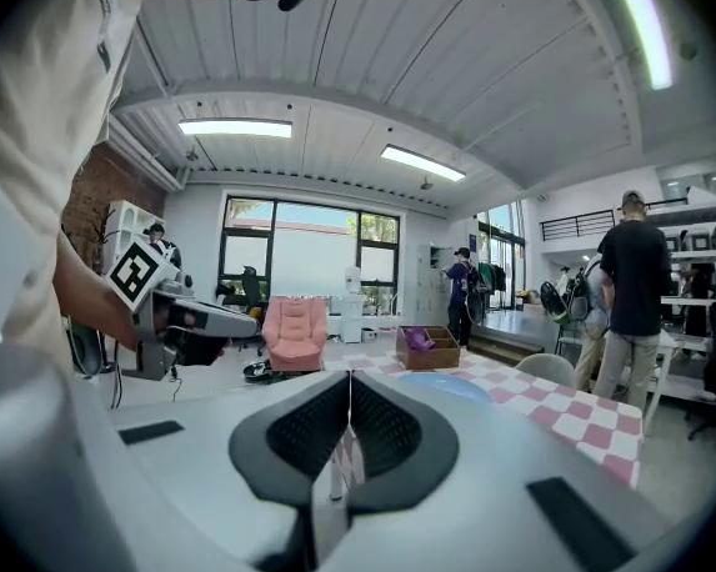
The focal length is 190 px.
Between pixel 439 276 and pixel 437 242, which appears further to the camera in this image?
pixel 437 242

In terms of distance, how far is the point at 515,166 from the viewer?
6.898 feet

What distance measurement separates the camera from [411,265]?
11.896 feet

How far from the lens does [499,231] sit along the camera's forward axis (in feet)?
15.95

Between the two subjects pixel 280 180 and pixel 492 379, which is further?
pixel 280 180

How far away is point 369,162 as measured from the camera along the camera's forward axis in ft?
8.46

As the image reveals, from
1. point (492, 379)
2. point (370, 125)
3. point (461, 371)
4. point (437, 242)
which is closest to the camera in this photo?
point (492, 379)

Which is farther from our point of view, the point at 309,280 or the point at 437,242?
the point at 437,242

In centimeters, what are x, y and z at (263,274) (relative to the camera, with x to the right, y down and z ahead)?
(-175.4, -21.2, 325.6)

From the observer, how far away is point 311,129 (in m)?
1.84

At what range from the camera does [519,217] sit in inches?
190.83

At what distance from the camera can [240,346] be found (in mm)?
2550

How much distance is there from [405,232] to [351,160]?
1.90m

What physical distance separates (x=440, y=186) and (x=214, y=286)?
449.0 centimetres

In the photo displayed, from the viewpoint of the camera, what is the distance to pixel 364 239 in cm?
385.9

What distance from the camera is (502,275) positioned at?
4485mm

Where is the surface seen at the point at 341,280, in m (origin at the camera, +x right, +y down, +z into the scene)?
(-0.324, -0.112, 3.740)

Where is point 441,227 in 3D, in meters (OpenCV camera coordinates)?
(1.990, -1.365, 4.160)

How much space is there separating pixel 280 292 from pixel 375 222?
2420mm

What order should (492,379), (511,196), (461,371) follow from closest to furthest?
(492,379), (461,371), (511,196)

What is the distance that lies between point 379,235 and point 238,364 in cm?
344.3

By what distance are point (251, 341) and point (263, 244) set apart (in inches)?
68.83

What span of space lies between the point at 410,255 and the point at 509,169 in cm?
229.4
